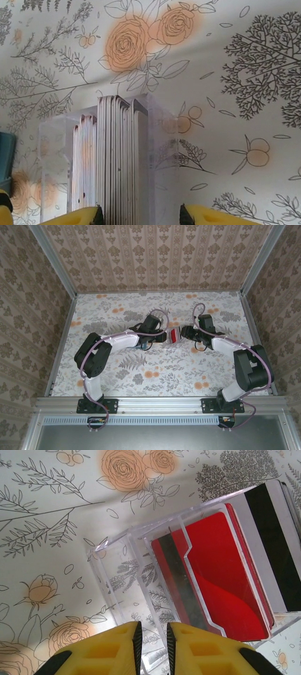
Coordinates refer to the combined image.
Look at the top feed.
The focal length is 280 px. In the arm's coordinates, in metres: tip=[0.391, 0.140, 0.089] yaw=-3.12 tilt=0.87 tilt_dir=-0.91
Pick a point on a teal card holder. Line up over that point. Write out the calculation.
Teal card holder: at (6, 156)
Going straight down, the gripper lands at: (218, 200)
Offset right in the picture ≈ -0.205 m
Offset up in the picture ≈ 0.034 m
Picture right, in the arm's axes = (cos(yaw), sin(yaw)) = (cos(-3.12), sin(-3.12)) = (-1.000, -0.022)
Picture up, in the arm's axes = (-sin(yaw), cos(yaw)) = (0.022, -1.000)
Move = offset right * picture right + offset up * picture up = -0.205 * (-1.000, -0.022) + 0.034 * (0.022, -1.000) = (0.206, -0.029) m
Target = tip + move = (0.391, 0.140) + (0.206, -0.029) = (0.597, 0.111) m
Distance to move = sqrt(0.206^2 + (-0.029)^2) = 0.208 m
Lined up already (within 0.02 m)? 0.208 >= 0.02, so no
